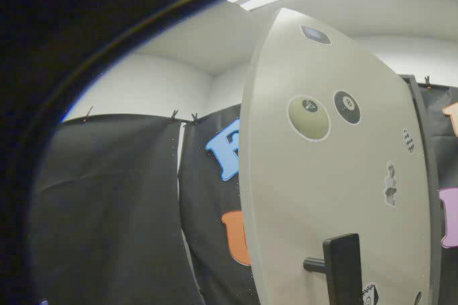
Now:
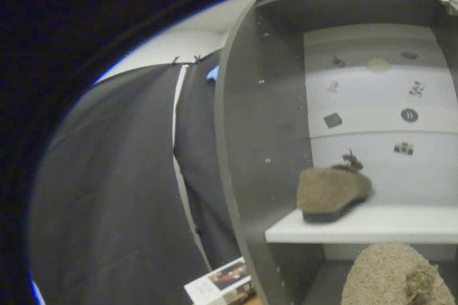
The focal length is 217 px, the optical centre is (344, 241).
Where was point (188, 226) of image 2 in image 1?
[193, 286]
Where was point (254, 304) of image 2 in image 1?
out of view
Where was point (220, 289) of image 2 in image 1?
out of view
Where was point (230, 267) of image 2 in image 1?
out of view
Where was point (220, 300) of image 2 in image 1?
out of view
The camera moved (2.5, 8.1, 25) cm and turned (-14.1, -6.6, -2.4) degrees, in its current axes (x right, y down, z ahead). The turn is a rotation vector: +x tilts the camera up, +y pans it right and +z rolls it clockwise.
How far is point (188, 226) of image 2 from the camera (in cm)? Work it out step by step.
Same point in image 1: (193, 286)
Lens distortion: too large to triangulate
Depth ~ 82.2 cm
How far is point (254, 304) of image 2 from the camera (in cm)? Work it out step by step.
Same point in image 1: out of view, so can't triangulate
Depth ~ 57.2 cm
